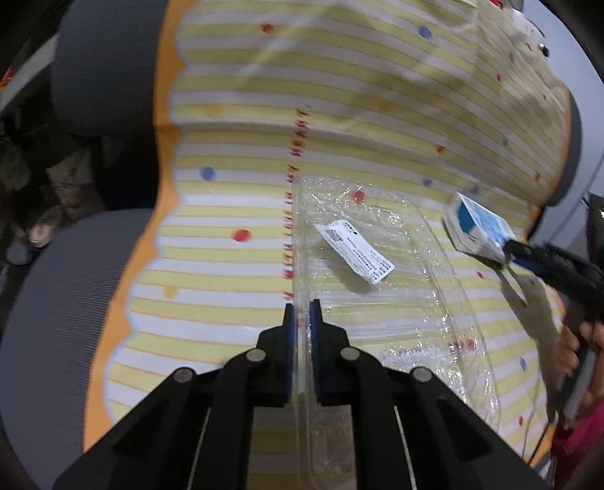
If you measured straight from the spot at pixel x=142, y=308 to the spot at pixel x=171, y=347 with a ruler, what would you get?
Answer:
~4.0 cm.
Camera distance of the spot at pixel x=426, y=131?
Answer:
~19.1 cm.
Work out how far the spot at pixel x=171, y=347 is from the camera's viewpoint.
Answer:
~12.6 cm.
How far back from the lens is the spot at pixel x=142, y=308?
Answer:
~13.9 cm.
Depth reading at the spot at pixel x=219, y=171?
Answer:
~21.7 cm.
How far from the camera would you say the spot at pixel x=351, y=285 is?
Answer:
~15.9 cm.
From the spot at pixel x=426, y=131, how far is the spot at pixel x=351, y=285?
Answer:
~17.9 cm.
